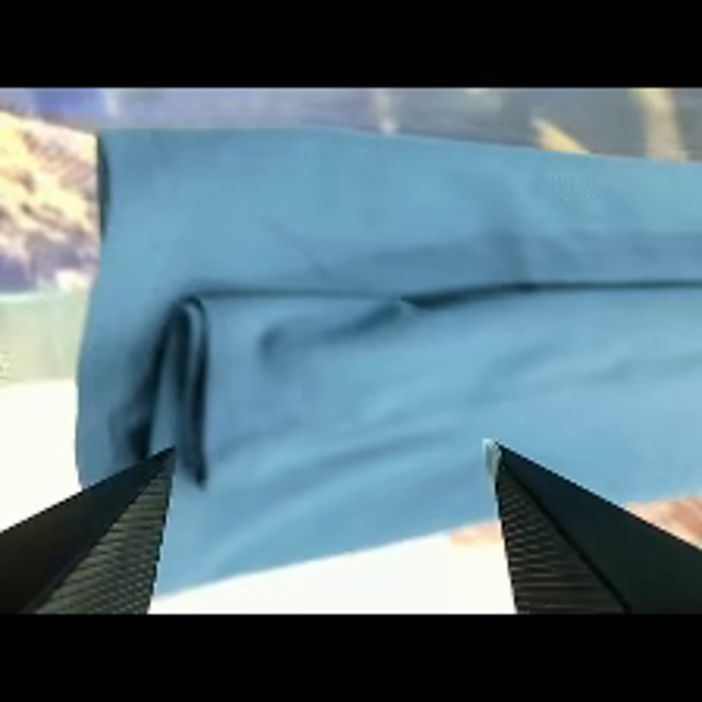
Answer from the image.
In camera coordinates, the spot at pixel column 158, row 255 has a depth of 9.5 in.
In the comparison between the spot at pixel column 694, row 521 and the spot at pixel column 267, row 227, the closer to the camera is the spot at pixel column 267, row 227.
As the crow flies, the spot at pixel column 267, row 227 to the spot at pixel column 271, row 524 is 5.1 in.
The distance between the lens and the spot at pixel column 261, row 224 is 9.8 in.
